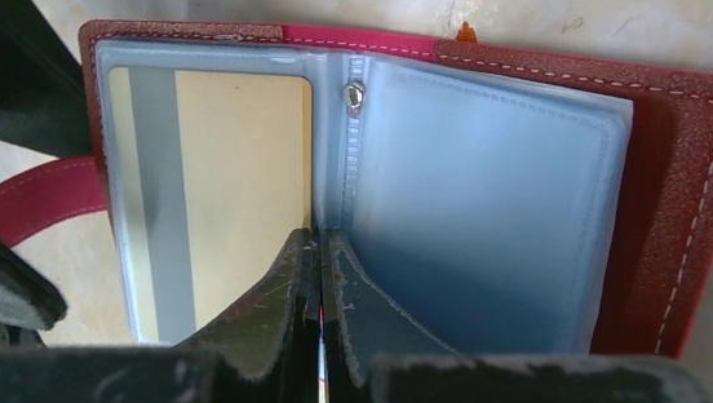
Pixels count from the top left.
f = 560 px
Query: Where along the depth axis is point (350, 22), counting from the camera?
[1] 0.136 m
[2] 0.233 m
Result: [1]
Query: At what distance from the camera does point (521, 79) appear?
[1] 0.107 m
[2] 0.182 m
Result: [1]
Query: How far from the camera would you say point (636, 361) is?
[1] 0.035 m
[2] 0.023 m
Result: [1]
Query: Which is the more distant of point (650, 173) and point (420, 255)?
[1] point (420, 255)
[2] point (650, 173)
Result: [1]
Query: How far off is point (574, 72) from whoever took this picture?
[1] 0.754 m
[2] 0.197 m
[3] 0.101 m
[4] 0.386 m
Result: [3]
Query: At what distance from the camera does point (1, 70) appear?
[1] 0.153 m
[2] 0.070 m
Result: [1]
Query: What is the true 3D distance from point (1, 70) to point (521, 79)?
[1] 0.142 m
[2] 0.085 m
[3] 0.237 m
Result: [1]
